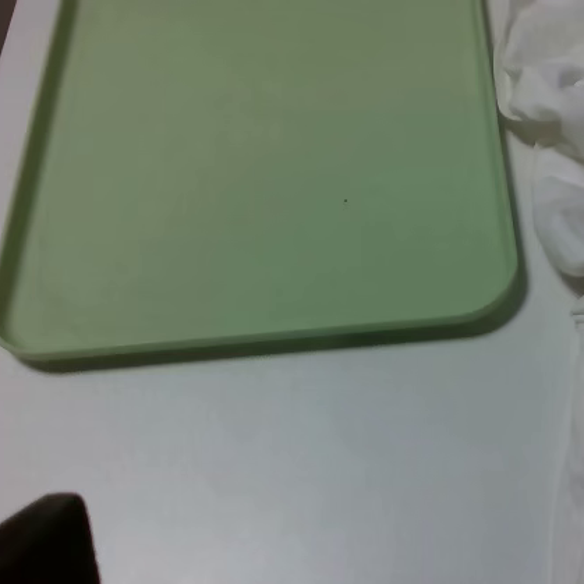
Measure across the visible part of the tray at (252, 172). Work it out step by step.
Actual size: about 27.1 cm
Edge pixels: (18, 179), (505, 179)
Size in the image = 505 - 18 = 487 px
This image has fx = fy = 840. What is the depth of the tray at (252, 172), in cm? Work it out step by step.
Depth = focal length * actual size / size in the image = 840 * 27.1 / 487 = 46.7 cm
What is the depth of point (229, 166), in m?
0.474
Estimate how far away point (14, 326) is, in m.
0.429
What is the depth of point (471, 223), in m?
0.437
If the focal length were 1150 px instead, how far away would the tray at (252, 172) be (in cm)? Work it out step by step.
Depth = focal length * actual size / size in the image = 1150 * 27.1 / 487 = 64.0 cm
